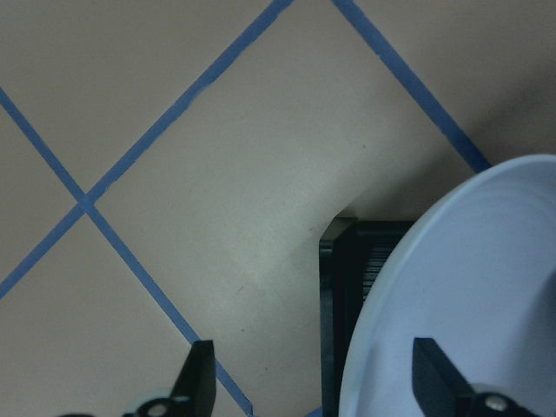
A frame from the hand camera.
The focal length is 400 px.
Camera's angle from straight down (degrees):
16
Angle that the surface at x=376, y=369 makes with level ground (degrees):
55
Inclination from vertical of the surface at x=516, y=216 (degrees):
58
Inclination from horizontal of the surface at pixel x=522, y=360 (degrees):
28
